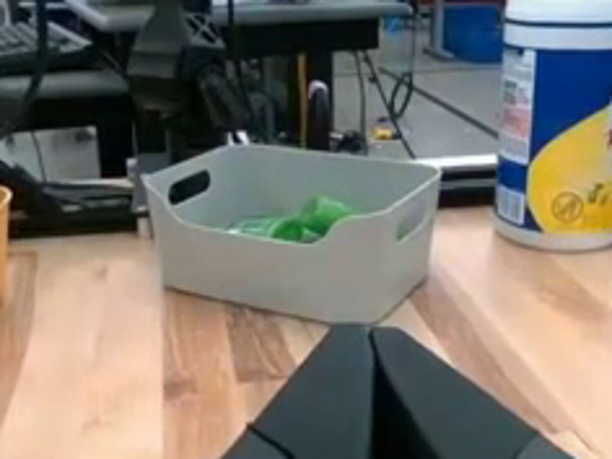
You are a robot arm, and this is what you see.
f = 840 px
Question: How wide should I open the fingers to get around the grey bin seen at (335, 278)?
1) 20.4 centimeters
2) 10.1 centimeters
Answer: 1

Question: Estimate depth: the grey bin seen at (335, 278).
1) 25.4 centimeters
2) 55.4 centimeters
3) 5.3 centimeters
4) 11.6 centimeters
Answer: 2

